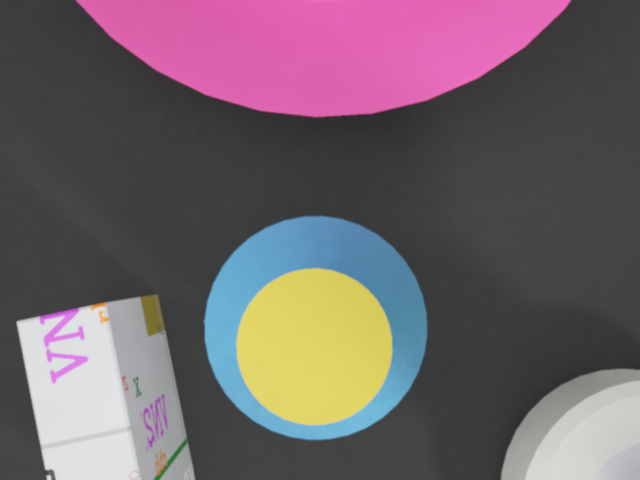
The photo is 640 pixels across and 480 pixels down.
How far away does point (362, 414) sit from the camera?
0.170 meters

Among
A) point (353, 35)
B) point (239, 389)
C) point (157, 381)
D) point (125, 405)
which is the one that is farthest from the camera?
point (353, 35)

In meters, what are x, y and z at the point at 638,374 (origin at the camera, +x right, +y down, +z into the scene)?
(0.117, 0.050, 0.262)

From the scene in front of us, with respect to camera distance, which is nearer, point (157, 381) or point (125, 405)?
point (125, 405)

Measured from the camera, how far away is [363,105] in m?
0.260

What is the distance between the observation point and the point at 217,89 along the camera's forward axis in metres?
0.260

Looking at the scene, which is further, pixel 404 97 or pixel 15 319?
pixel 15 319

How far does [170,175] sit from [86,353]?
0.094 m

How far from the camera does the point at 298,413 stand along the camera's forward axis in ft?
0.446

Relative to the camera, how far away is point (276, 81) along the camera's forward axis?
0.870 ft

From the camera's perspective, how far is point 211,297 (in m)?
0.180

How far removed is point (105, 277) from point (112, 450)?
3.52 inches

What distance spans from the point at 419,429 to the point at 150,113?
165 millimetres

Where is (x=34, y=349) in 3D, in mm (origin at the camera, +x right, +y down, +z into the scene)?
(-85, 33, 211)

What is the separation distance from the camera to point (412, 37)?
0.894 ft

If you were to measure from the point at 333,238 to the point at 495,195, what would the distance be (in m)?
0.132

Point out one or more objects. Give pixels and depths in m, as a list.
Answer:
- bottle (315,327): 0.137 m

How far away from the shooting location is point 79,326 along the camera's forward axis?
0.212 meters
